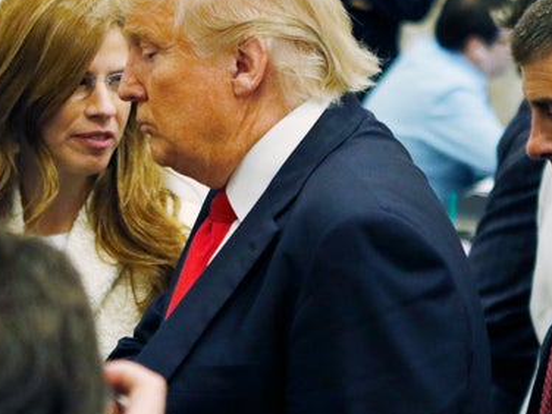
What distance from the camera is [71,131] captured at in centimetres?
290

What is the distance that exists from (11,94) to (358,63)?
0.79m

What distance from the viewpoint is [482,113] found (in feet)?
16.9

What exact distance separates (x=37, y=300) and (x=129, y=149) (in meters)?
1.70

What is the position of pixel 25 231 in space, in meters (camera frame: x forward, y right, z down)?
(2.97, -0.43, 0.04)

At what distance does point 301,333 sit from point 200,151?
38cm

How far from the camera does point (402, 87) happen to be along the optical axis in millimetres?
5283

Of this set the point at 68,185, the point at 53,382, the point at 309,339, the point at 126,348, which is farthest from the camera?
the point at 68,185

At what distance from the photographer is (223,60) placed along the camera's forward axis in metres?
2.29

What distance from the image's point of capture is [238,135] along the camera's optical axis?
2.29 metres

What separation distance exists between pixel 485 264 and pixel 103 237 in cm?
85

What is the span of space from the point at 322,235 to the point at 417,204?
5.4 inches

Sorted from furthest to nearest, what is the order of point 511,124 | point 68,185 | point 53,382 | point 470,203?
point 470,203, point 511,124, point 68,185, point 53,382

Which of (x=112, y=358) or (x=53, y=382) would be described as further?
(x=112, y=358)

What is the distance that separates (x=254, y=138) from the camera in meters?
2.29

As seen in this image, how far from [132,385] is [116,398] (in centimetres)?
10

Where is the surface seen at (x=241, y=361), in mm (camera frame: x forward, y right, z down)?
(2093, -42, 191)

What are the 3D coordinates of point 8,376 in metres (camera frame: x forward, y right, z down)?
(1.21, -0.19, 0.12)

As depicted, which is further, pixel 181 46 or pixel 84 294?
pixel 181 46

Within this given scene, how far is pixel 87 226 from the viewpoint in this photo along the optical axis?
2935mm

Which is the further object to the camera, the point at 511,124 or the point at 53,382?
the point at 511,124

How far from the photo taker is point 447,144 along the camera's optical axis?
511cm

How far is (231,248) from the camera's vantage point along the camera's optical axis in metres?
2.19
